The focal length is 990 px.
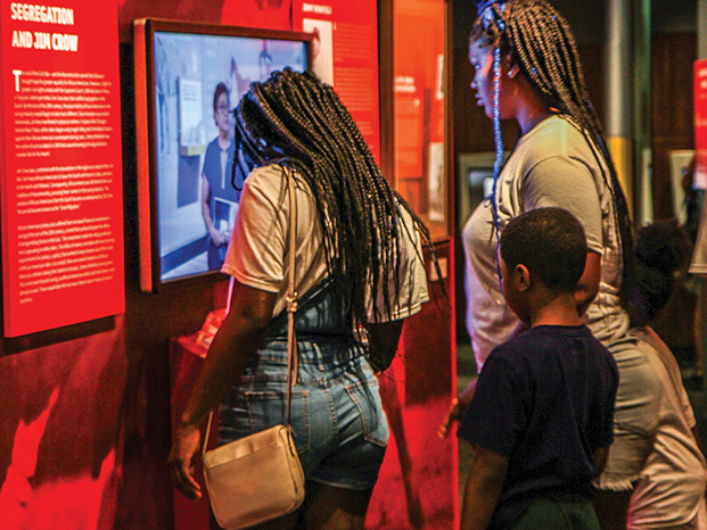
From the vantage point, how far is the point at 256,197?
2219 mm

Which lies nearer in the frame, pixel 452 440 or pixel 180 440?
pixel 180 440

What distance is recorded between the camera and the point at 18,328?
2.31 metres

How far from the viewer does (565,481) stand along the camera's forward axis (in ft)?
6.77

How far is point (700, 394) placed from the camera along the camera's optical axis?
288 inches

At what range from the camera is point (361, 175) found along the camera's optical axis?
7.92ft

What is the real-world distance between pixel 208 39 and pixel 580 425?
4.98ft

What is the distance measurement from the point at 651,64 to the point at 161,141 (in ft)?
26.8

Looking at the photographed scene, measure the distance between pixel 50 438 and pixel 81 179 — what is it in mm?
660

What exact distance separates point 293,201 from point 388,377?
139 cm

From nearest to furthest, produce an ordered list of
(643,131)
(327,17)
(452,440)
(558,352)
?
(558,352) < (327,17) < (452,440) < (643,131)

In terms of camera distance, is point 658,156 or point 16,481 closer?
point 16,481

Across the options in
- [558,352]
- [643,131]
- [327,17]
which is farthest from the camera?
[643,131]

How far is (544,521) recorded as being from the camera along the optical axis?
2045 mm

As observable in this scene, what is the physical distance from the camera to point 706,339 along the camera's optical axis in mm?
6332

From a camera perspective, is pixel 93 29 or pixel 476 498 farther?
pixel 93 29

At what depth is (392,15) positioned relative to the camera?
365cm

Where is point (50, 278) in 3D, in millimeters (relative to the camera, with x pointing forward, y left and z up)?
(2384, 742, -33)

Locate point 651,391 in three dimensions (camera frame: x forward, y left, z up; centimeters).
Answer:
(260, -76, -32)

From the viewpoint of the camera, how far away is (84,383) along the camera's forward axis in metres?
2.56

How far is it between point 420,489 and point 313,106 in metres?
2.01

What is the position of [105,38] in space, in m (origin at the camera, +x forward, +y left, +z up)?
(2.48, 0.64, 0.58)

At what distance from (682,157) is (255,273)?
6.72 meters
